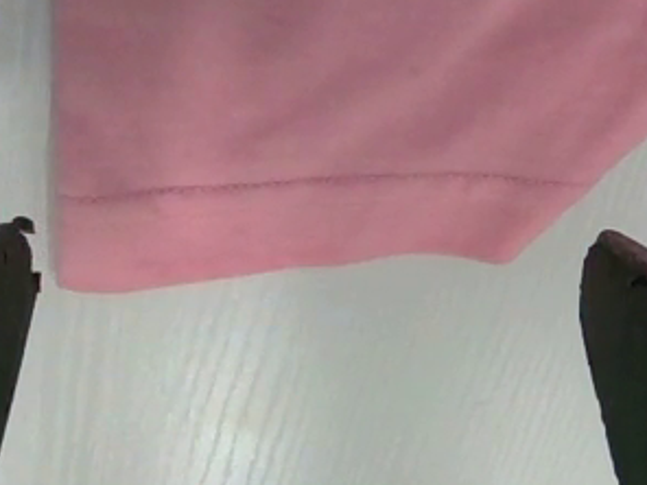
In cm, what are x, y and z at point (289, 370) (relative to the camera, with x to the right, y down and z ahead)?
(-0.9, 3.1, 24.3)

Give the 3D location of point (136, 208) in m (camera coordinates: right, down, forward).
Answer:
(-0.040, -0.008, 0.202)

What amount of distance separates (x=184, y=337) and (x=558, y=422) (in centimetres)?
12.5

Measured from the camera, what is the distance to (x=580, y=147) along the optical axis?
231 mm

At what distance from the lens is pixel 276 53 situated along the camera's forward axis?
19.1 centimetres

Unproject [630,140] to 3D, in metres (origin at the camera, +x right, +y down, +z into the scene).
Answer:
(0.076, -0.026, 0.235)

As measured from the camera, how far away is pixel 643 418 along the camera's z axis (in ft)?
0.409

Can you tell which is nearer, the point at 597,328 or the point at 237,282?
the point at 597,328

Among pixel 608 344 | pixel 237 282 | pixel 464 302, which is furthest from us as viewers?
pixel 464 302

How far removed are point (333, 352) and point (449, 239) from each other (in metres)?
0.042

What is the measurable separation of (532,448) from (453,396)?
0.138ft

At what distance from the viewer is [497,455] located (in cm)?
29.0

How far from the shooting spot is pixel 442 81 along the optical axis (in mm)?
207

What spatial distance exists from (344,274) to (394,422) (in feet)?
0.188

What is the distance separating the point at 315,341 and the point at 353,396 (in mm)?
24

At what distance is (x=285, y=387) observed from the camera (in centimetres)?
24.6

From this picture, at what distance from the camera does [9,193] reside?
0.190 metres

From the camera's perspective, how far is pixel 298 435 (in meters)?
0.258

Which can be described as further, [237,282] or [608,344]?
[237,282]

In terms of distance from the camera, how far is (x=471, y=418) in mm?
277

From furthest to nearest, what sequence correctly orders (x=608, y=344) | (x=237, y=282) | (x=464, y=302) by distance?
(x=464, y=302) → (x=237, y=282) → (x=608, y=344)

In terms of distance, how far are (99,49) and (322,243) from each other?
7.2cm
